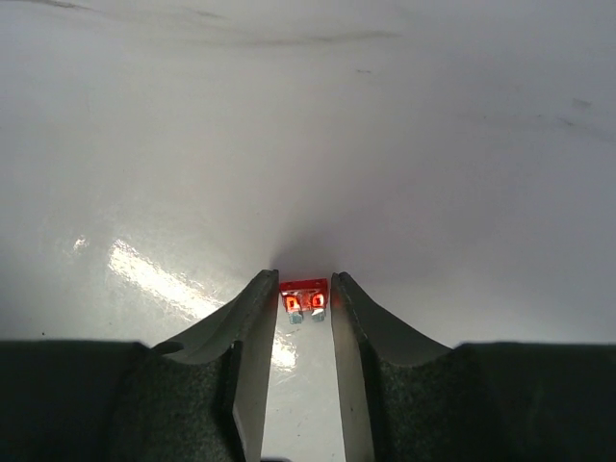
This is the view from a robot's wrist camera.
Give me the difference in range between pixel (430, 331) and pixel (423, 345), the first being farther.
Looks like 0.082 m.
Please tell me the depth of pixel (534, 107) as seen from the camera.
That's 0.132 m.
closer one? pixel (347, 405) / pixel (214, 173)
Pixel (347, 405).
What distance is pixel (407, 94) from the camera at?
The camera is 0.131 m from pixel (407, 94).
What distance separates pixel (139, 160) from the camera?
Somewhere near 0.137 m.
Measure pixel (214, 173) to pixel (347, 405), straight line.
Best guess: 0.091 m.
